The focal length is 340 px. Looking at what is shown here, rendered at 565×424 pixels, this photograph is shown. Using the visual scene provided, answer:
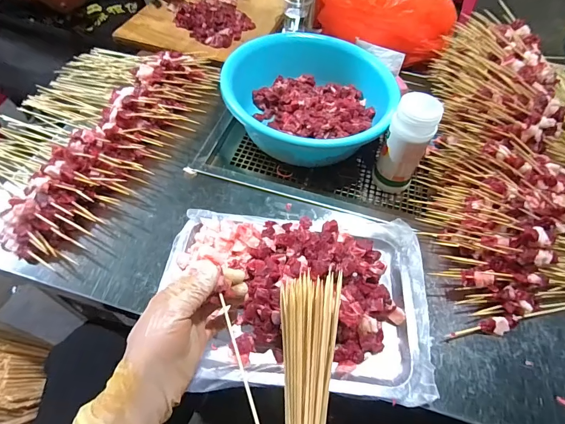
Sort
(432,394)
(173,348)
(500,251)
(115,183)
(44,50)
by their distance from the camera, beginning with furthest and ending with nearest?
(44,50)
(115,183)
(500,251)
(432,394)
(173,348)

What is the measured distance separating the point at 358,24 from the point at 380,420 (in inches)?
34.92

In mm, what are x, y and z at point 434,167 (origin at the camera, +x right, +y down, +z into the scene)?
(257, -76, 555)

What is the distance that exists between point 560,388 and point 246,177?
483 mm

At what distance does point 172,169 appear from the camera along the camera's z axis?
54.6cm

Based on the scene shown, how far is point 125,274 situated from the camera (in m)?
0.443

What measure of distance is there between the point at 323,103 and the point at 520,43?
1.106 feet

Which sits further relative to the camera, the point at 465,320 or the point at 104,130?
the point at 104,130

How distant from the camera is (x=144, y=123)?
0.568 meters

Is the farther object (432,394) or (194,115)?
(194,115)

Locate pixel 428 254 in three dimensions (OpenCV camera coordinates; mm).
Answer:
(210, 60, 479)

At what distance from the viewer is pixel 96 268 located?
0.444 m

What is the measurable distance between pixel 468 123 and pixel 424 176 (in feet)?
0.363

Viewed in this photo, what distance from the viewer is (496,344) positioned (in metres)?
0.413

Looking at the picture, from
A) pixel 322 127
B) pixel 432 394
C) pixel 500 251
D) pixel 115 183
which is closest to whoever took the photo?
pixel 432 394

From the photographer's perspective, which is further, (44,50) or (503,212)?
(44,50)

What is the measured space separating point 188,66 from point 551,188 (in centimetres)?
61.3

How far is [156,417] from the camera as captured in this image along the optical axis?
10.72 inches

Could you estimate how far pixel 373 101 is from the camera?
2.030 feet

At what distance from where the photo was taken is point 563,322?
1.418 ft

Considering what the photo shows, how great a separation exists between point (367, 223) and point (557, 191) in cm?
23.5

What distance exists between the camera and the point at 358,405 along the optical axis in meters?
0.838

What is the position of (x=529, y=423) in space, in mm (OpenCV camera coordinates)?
(270, 229, 369)
